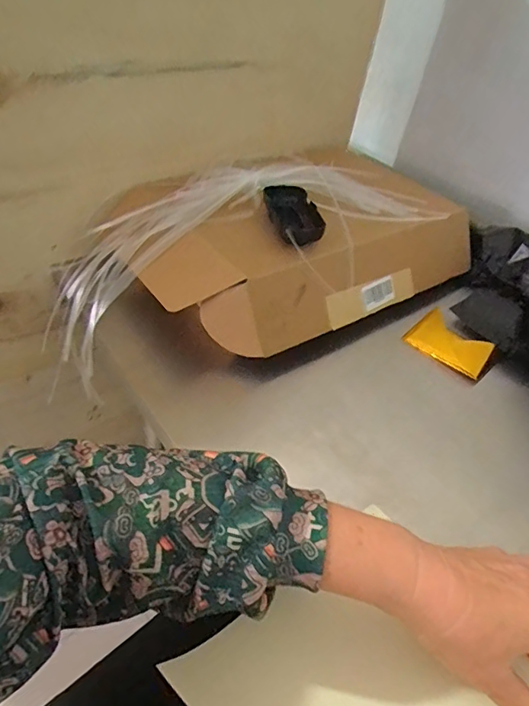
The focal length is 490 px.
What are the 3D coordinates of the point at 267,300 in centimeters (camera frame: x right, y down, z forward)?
(0.3, -5.4, 49.5)

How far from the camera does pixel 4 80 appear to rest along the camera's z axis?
45.4 cm

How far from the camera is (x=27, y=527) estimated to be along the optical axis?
0.249m

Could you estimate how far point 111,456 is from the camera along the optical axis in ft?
0.963

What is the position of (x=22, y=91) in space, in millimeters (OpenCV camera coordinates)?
(-240, -259, 481)

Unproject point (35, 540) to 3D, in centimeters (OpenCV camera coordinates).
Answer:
(-11.7, 9.5, 24.8)

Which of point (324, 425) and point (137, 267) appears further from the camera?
point (137, 267)

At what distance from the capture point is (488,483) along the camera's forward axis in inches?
17.45

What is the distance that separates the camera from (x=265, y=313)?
1.627 feet

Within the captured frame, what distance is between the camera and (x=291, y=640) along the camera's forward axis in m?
0.327

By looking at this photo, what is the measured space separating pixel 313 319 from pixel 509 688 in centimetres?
34.8

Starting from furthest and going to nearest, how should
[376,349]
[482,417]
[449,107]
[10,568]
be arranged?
[449,107] → [376,349] → [482,417] → [10,568]

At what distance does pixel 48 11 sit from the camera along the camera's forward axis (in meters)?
0.512

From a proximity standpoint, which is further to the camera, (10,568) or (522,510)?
(522,510)

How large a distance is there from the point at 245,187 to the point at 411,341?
267 millimetres

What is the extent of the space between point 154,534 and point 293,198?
1.437ft

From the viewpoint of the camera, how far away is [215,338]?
49.7 cm

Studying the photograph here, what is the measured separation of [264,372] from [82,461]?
0.286m

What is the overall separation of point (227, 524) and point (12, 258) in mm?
479

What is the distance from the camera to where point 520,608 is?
0.912 ft

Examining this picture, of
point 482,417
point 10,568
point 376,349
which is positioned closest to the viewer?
point 10,568

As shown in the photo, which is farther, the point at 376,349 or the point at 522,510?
the point at 376,349

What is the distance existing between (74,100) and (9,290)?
24.2 centimetres
